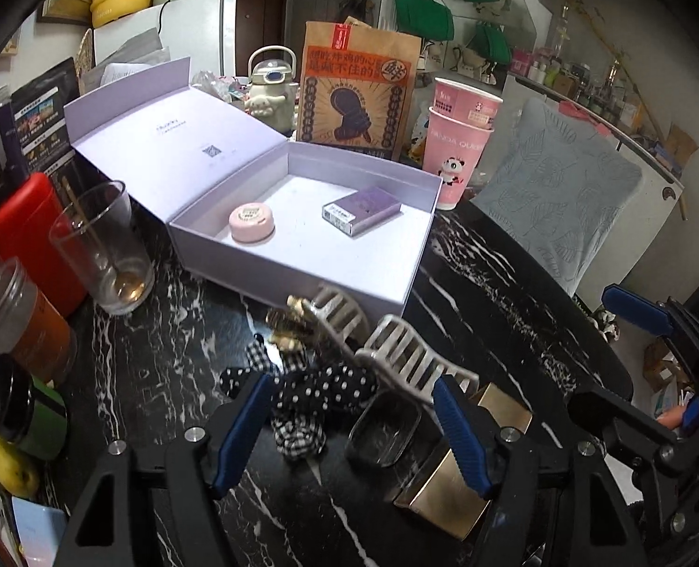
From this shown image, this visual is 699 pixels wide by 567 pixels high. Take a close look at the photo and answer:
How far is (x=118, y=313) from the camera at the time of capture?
0.214 metres

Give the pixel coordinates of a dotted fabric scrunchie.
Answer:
(318, 392)

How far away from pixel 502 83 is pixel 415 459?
2.795 m

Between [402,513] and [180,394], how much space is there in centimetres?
18.4

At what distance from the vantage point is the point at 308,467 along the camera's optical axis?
0.160 metres

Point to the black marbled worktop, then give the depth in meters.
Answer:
[513,313], 0.268 meters

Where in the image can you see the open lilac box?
[405,283]

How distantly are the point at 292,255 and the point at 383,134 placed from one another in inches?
9.04

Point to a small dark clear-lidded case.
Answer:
(380, 434)

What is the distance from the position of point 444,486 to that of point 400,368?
0.078m

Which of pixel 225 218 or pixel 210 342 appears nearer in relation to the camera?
pixel 210 342

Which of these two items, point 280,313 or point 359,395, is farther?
point 280,313

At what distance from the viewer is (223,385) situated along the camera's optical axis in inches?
6.36

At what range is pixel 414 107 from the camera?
1926 mm

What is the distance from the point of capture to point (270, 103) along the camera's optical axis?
1.484 ft

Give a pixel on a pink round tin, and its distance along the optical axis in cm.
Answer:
(251, 223), 28.2 cm

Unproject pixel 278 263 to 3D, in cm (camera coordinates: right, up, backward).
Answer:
(-5.1, 1.5, -20.3)

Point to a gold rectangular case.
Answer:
[462,490]

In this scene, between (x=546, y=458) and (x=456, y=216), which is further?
(x=456, y=216)

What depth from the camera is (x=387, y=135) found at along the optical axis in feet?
1.216

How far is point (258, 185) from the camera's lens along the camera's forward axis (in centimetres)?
34.4

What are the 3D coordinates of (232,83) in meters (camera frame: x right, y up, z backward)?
(-0.363, 0.637, -0.683)

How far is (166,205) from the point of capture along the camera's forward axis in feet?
0.757
